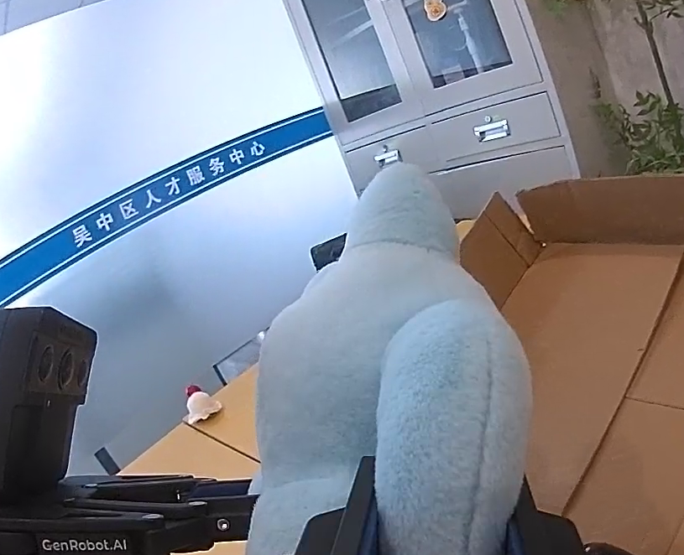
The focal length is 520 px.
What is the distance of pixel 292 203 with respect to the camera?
1733 mm

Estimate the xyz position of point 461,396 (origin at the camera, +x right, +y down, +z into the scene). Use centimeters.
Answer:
(2.3, 2.3, 9.7)

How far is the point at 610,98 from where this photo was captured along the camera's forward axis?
50.51 inches

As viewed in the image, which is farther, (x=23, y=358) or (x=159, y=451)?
(x=159, y=451)

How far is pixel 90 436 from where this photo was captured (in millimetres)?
1401

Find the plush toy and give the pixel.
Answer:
(392, 376)

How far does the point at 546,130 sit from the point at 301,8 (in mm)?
958

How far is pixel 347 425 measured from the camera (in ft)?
0.413

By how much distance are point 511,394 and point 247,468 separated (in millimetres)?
550

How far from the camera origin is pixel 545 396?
39.0 cm

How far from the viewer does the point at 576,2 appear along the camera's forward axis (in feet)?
3.943

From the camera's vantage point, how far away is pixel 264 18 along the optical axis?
1.640m

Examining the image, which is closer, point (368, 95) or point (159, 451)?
point (159, 451)

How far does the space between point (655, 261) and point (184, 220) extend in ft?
4.477

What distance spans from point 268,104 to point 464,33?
2.277 feet

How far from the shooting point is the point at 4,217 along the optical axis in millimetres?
1184

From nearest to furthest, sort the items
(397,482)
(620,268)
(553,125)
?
(397,482) → (620,268) → (553,125)

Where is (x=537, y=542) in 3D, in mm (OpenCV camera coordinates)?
(34, 48, 79)
